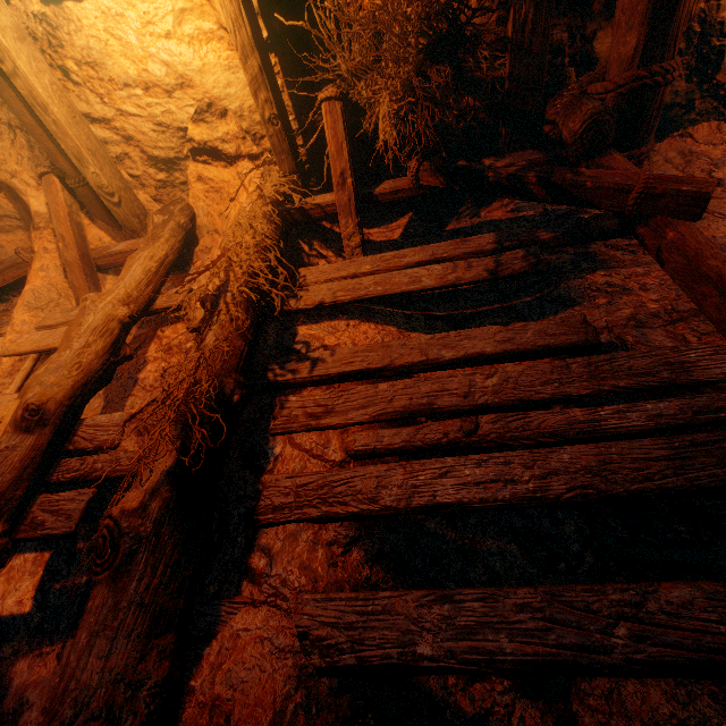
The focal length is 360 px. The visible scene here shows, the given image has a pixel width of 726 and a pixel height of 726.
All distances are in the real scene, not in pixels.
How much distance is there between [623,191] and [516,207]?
159 cm

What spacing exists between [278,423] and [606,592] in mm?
1595

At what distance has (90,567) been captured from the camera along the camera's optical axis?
2119mm

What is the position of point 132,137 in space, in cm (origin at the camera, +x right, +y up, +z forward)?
(-214, 209, 337)

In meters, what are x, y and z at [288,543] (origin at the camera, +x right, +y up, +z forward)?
(-0.33, -0.80, 1.60)

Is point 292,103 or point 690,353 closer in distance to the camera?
point 690,353

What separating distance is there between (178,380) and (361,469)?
0.96 m

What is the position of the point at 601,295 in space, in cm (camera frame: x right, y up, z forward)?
(163, 46, 247)

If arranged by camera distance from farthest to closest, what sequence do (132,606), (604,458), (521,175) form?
(521,175)
(604,458)
(132,606)

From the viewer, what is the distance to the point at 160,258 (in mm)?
3184

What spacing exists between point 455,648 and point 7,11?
4647 millimetres

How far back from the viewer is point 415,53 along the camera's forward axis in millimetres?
2699

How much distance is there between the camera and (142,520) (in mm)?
1403

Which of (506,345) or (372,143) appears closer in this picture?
(506,345)

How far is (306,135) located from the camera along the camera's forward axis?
3340 millimetres

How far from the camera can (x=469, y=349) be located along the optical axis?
6.78 ft

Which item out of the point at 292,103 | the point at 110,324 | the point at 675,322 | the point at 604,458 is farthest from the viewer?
the point at 292,103

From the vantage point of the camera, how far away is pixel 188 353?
2.13 metres

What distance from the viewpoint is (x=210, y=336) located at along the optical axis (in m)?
2.07

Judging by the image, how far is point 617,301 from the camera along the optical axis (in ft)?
7.82

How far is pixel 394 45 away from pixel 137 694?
12.7 ft

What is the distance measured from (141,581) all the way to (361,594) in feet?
2.64

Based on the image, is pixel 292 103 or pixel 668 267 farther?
pixel 292 103
